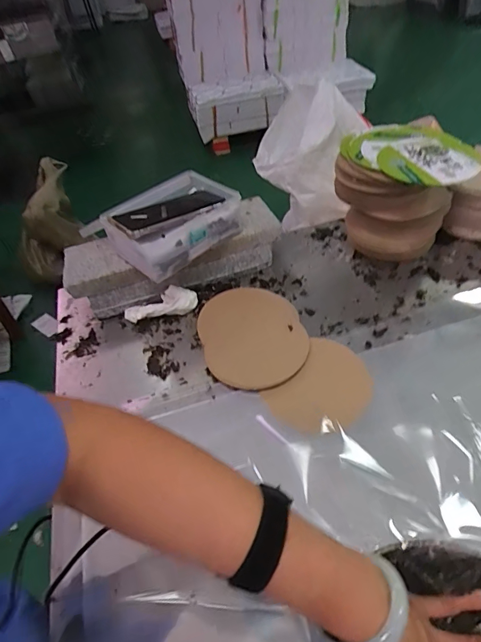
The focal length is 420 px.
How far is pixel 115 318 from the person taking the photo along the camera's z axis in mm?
669

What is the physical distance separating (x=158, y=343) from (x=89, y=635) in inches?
13.74

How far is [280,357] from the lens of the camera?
57.1cm

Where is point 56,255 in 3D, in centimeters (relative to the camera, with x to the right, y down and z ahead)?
(-71.3, -25.4, 163.8)

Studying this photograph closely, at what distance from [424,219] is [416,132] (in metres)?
0.143

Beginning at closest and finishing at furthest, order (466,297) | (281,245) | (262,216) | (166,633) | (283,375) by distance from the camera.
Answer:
(166,633), (283,375), (466,297), (262,216), (281,245)

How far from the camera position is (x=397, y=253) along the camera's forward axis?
69.3cm

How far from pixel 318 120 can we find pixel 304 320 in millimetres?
1032

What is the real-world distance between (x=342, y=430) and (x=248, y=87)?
7.809 feet

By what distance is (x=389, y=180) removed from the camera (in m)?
0.631

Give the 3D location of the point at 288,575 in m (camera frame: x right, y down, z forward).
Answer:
(0.032, 0.169, 0.282)

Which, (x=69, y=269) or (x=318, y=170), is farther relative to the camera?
(x=318, y=170)

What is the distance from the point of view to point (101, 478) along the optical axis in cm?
27.8

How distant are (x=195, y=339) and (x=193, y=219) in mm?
176

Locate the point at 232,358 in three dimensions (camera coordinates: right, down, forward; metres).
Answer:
(-0.011, 0.053, 0.594)

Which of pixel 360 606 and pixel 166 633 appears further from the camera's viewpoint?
pixel 166 633

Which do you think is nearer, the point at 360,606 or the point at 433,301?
the point at 360,606

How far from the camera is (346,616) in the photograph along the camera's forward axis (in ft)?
0.899

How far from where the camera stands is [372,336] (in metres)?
0.595

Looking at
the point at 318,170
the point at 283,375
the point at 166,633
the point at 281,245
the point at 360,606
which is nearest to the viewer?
the point at 360,606

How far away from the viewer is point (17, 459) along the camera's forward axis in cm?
24.2

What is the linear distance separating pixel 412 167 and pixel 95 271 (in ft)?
1.597

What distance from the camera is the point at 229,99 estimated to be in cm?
235.2
